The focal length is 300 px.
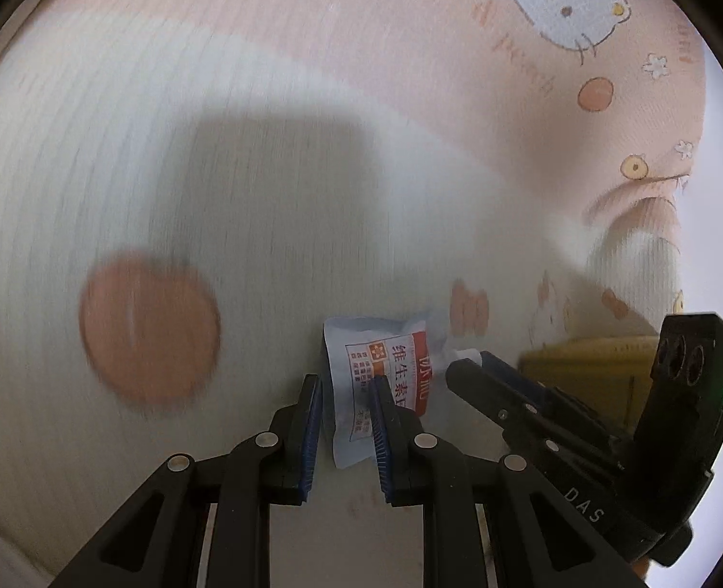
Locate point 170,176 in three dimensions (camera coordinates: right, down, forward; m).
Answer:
(-0.074, -0.048, 0.092)

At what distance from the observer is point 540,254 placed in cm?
31.6

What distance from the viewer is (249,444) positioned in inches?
2.78

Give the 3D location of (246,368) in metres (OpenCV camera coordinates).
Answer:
(-0.045, 0.029, 0.107)

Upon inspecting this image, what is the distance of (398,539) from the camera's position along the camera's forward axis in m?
0.148

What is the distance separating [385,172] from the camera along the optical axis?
0.163 metres

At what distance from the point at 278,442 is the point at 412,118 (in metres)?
0.212

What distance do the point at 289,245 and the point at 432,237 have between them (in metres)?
0.098

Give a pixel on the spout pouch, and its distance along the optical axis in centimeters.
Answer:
[404, 361], 14.1 centimeters

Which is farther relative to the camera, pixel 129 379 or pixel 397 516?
pixel 397 516

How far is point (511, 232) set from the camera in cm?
26.5

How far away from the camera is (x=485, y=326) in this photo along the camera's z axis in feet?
0.709

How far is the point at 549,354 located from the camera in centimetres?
22.9

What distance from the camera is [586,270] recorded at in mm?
412

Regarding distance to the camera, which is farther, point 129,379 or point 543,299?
point 543,299

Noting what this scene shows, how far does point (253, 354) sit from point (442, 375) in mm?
106

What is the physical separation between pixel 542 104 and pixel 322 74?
26.0 cm

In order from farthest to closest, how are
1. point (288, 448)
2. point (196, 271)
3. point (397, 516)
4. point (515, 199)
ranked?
point (515, 199)
point (397, 516)
point (196, 271)
point (288, 448)
